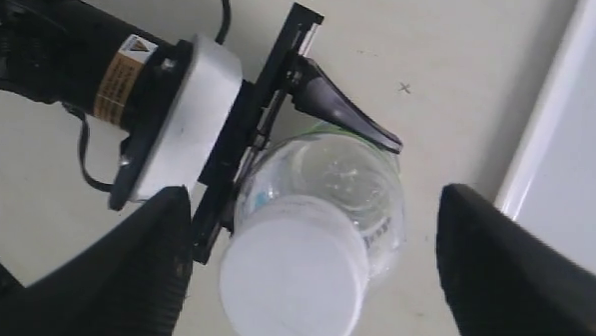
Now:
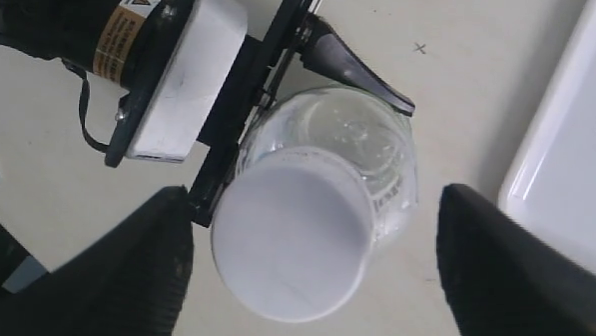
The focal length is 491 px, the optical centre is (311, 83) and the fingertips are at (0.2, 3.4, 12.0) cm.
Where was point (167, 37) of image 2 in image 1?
[167, 87]
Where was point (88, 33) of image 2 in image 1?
[89, 79]
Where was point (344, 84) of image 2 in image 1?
[334, 124]
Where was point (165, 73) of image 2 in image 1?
[166, 121]
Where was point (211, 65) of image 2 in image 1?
[209, 113]
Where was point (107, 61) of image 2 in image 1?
[107, 105]
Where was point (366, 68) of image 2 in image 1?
[355, 107]
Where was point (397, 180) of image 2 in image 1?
[387, 219]
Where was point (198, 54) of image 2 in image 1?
[197, 103]
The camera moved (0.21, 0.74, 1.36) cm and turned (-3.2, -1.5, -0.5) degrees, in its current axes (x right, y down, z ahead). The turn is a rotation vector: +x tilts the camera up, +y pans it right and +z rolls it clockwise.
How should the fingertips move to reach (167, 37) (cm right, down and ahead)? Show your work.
In image 1: (167, 87)
Lens distortion: small
Corrected for the turn = (167, 87) rotated by (3.2, 1.5, 0.5) degrees = (181, 58)
Parallax in y = 58 - 37 = 21 px
Pixels from centre = 58 - 83 = -25 px
Depth = (focal length * move down - pixels from centre * move ahead) / parallax = (491 * 0.74 - (-25) * 1.36) / 21 = (363.34 - (-34)) / 21 = 397.34 / 21 = 18.9 cm
Right of the camera = (x - centre x) * depth / focal length = (167 - 311) * 18.9 / 491 = -5.5 cm
Down from the camera = (y - centre y) * depth / focal length = (37 - 83) * 18.9 / 491 = -1.8 cm
Offset = (right, down, depth) - fingertips = (-5.5, -1.8, 18.9) - (0.2, 3.4, 12.0) = (-5.7, -5.2, 6.9) cm
Between the fingers? no
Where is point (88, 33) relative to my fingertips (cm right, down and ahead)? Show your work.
In image 1: (89, 79)
Lens distortion: small
Corrected for the turn = (89, 79) rotated by (3.2, 1.5, 0.5) degrees = (104, 50)
Parallax in y = 50 - 33 = 17 px
Pixels from centre = 50 - 83 = -33 px
Depth = (focal length * move down - pixels from centre * move ahead) / parallax = (491 * 0.74 - (-33) * 1.36) / 17 = (363.34 - (-44.88)) / 17 = 408.22 / 17 = 24.0 cm
Right of the camera = (x - centre x) * depth / focal length = (88 - 311) * 24.0 / 491 = -10.9 cm
Down from the camera = (y - centre y) * depth / focal length = (33 - 83) * 24.0 / 491 = -2.4 cm
Offset = (right, down, depth) - fingertips = (-10.9, -2.4, 24.0) - (0.2, 3.4, 12.0) = (-11.1, -5.8, 12.0) cm
Between the fingers? no
